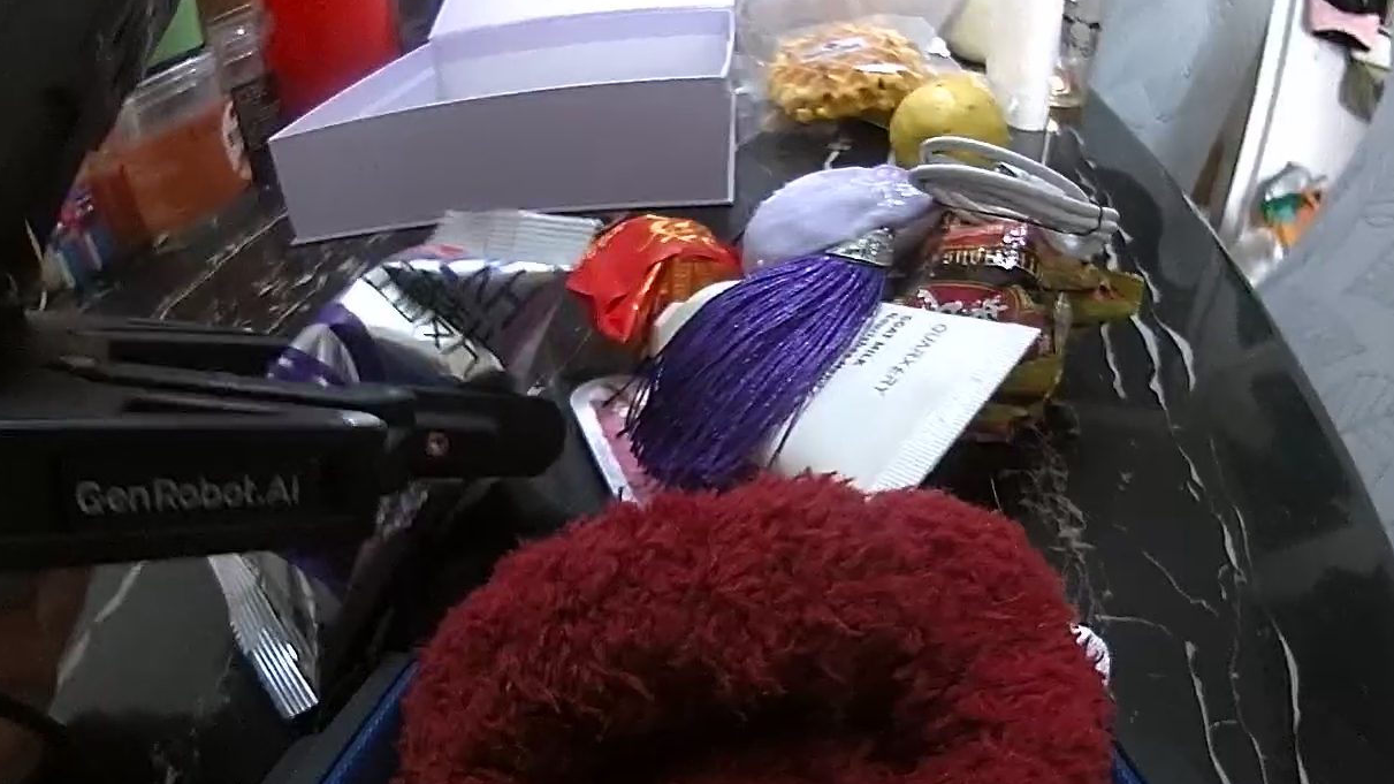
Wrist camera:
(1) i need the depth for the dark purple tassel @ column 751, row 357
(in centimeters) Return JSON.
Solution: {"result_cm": 15.0}
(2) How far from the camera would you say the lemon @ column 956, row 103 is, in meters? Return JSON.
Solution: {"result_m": 0.267}
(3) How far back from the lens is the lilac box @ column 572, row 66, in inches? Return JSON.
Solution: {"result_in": 17.2}
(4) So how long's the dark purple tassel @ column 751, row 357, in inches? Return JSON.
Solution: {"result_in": 2.6}
